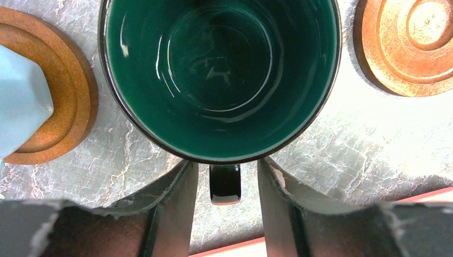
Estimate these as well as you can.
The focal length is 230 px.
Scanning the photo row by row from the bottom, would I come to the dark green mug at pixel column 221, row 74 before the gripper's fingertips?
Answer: No.
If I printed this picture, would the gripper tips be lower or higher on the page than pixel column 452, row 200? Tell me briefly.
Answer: In the picture, the gripper tips appear higher than pixel column 452, row 200.
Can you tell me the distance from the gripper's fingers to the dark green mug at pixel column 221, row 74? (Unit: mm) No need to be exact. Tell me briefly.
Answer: 55mm away.
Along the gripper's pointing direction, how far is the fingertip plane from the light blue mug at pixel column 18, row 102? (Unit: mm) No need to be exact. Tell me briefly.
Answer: The light blue mug at pixel column 18, row 102: 13mm.
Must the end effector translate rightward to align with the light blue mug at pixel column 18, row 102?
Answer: No.
